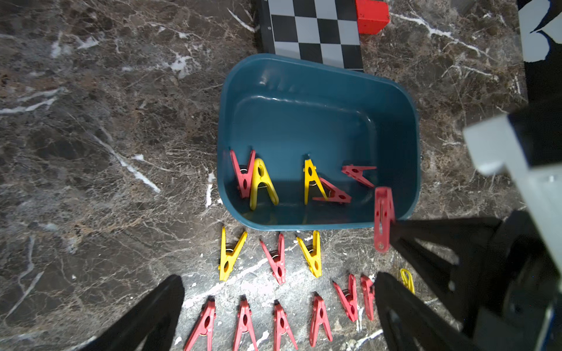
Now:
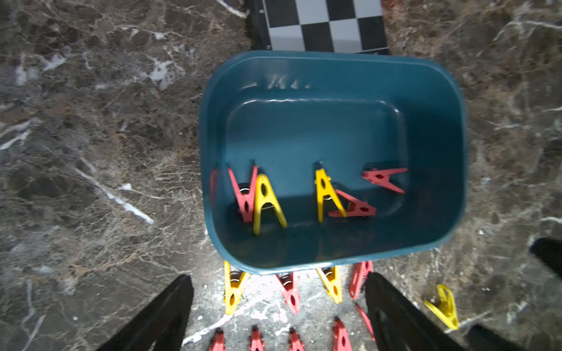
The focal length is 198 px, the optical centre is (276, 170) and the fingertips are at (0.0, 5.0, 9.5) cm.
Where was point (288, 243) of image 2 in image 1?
[279, 215]
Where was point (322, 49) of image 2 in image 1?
[315, 63]
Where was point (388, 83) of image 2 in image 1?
[364, 96]
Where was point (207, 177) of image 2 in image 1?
[221, 152]
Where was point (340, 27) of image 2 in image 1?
[328, 49]
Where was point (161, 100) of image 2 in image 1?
[178, 87]
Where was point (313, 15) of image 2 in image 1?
[308, 36]
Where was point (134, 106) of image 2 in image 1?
[154, 89]
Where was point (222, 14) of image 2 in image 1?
[236, 26]
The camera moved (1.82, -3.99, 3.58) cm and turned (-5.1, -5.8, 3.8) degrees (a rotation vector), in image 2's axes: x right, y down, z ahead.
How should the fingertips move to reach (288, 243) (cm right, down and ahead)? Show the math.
Match in image 1: (279, 215)
Lens distortion: small
Without the rotation = (279, 215) rotated by (5.1, 5.8, -3.8) degrees = (301, 196)
Disparity in y = 196 - 243 = -47 px
Pixels from centre = 196 - 170 = 26 px
Depth = (focal length × move down - pixels from centre × move ahead) / disparity = (198 × (-3.99) - 26 × 3.58) / (-47) = (-790.02 - 93.08) / (-47) = -883.1 / (-47) = 18.8 cm
Right of the camera ≈ 1.2 cm
Down from the camera ≈ 6.5 cm
Offset = (right, down, depth) - fingertips = (1.2, 6.5, 18.8) - (0.0, 5.0, 9.5) = (1.2, 1.5, 9.3) cm
Between the fingers? no
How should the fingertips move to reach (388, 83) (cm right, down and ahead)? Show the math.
Match in image 1: (364, 96)
Lens distortion: small
Without the rotation = (364, 96) rotated by (5.1, 5.8, -3.8) degrees = (387, 64)
Disparity in y = 64 - 83 = -19 px
Pixels from centre = 64 - 170 = -106 px
Depth = (focal length × move down - pixels from centre × move ahead) / disparity = (198 × (-3.99) - (-106) × 3.58) / (-19) = (-790.02 - (-379.48)) / (-19) = -410.54 / (-19) = 21.6 cm
Right of the camera ≈ 12.3 cm
Down from the camera ≈ -8.9 cm
Offset = (right, down, depth) - fingertips = (12.3, -8.9, 21.6) - (0.0, 5.0, 9.5) = (12.3, -13.9, 12.1) cm
Between the fingers? no
